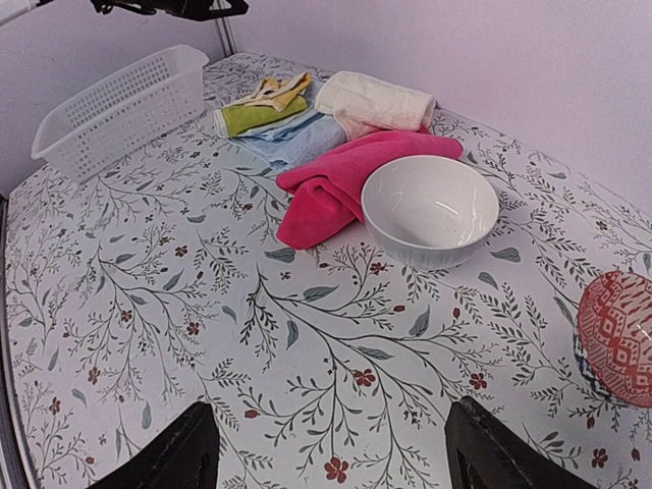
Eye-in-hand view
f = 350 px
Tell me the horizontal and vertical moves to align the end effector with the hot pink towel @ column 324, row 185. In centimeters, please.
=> 0.3 cm left, 0.2 cm up
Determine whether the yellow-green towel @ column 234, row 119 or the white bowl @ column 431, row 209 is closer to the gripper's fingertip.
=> the white bowl
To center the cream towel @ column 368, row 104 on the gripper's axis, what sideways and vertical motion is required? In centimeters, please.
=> 5.1 cm right, 6.9 cm up
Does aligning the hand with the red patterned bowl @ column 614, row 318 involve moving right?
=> yep
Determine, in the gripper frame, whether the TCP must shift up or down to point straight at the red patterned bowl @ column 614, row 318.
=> down
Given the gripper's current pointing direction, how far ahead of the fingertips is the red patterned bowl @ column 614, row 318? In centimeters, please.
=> around 11.5 cm
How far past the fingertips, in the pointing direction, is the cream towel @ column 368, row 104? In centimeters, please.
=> around 37.7 cm
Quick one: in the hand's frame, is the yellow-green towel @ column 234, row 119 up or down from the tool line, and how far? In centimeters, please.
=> 5.0 cm up
